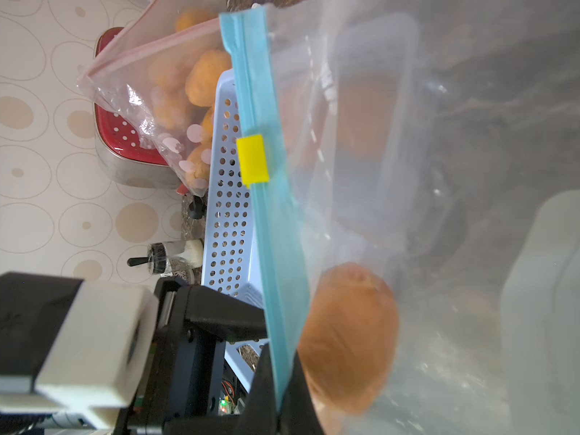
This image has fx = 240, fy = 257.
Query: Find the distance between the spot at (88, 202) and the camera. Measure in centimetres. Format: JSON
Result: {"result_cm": 57.0}
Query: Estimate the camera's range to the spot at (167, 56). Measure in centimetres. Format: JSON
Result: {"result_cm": 29.4}
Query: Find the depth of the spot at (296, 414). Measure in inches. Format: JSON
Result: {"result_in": 2.5}
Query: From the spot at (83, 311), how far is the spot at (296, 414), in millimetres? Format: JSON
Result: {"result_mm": 72}
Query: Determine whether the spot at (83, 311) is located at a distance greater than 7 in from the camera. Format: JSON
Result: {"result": false}
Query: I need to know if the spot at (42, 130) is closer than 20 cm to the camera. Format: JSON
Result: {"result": false}
